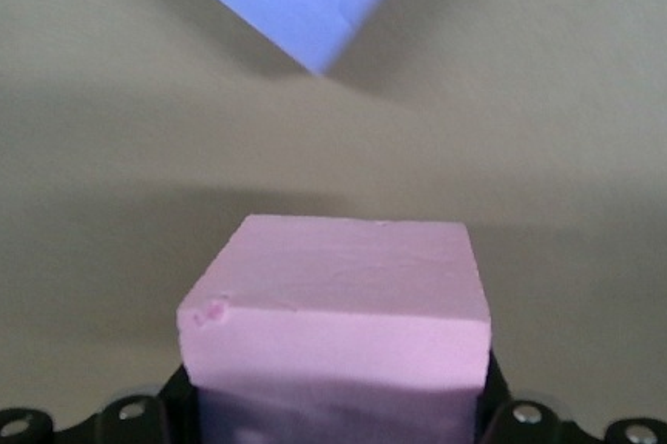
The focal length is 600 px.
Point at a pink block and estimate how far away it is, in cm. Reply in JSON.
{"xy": [337, 333], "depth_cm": 11.4}
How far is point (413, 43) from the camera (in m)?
0.251
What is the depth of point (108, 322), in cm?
25.6
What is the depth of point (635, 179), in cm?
26.6
